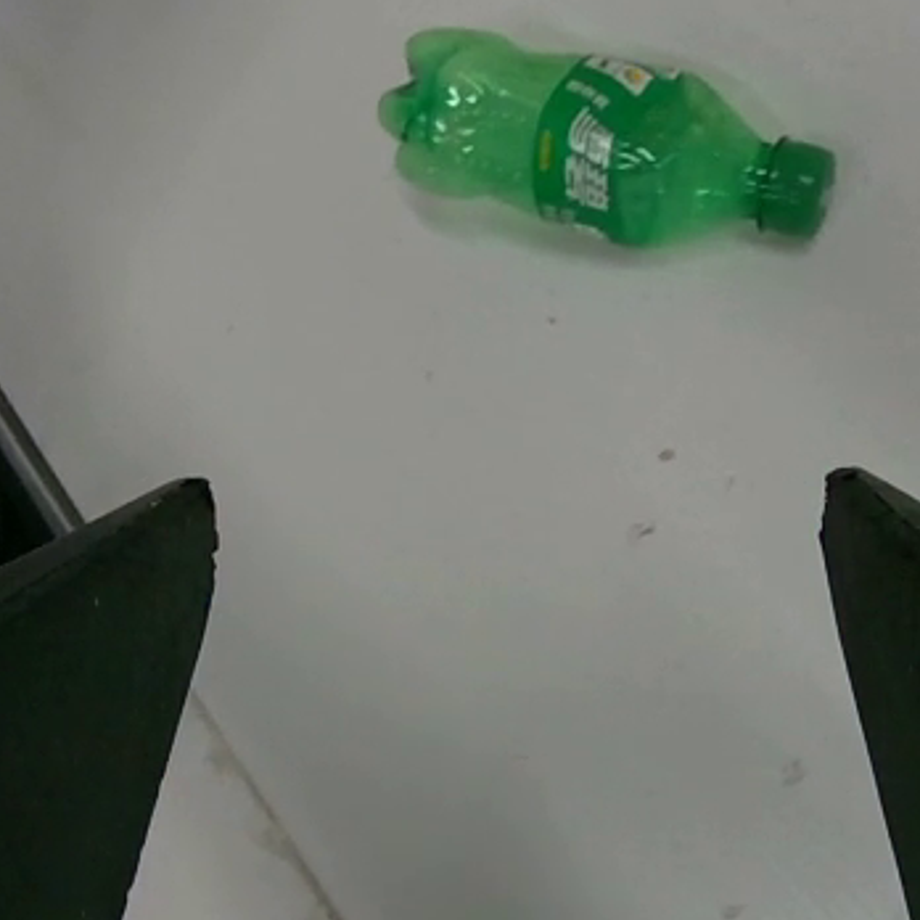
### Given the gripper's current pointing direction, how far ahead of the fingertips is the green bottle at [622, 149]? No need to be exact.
18 cm

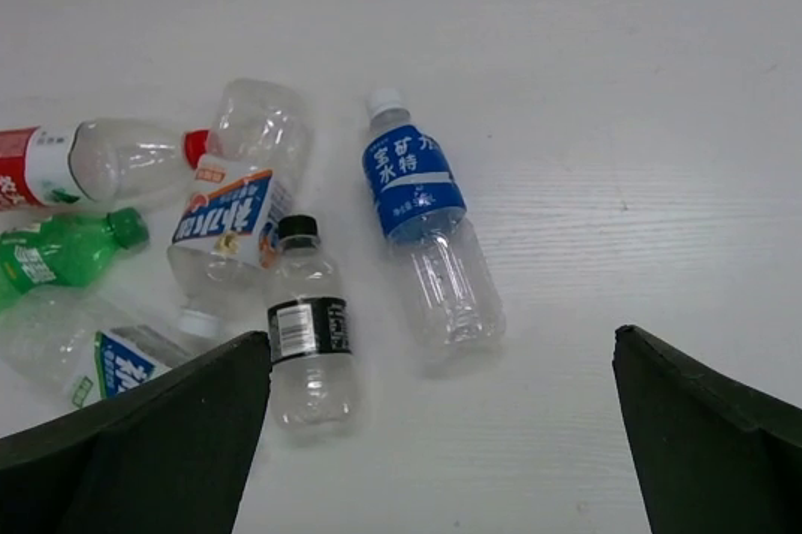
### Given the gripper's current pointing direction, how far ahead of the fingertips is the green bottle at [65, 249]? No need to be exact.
21 cm

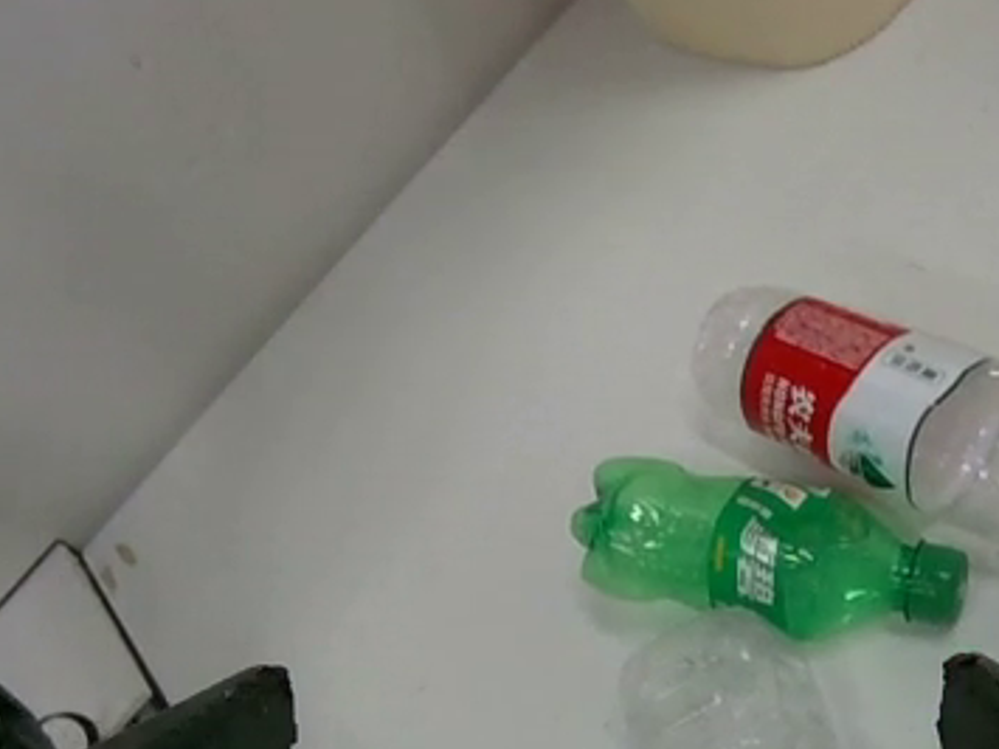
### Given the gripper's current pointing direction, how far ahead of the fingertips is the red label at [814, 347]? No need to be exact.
27 cm

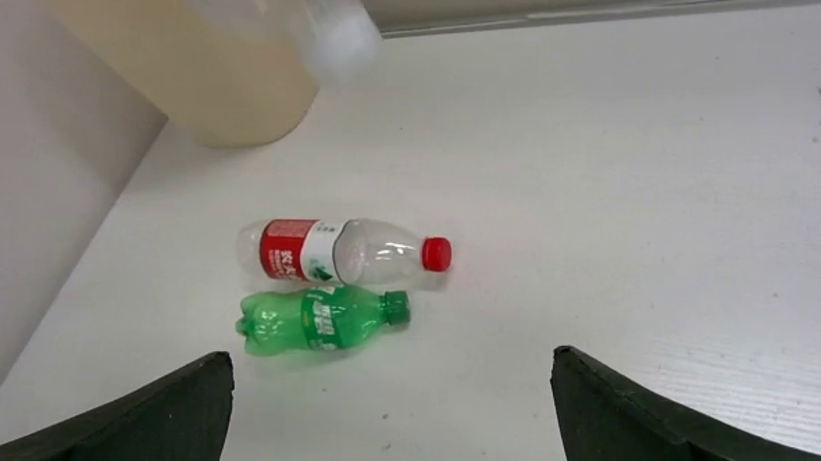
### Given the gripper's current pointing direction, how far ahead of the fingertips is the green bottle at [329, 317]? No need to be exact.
21 cm

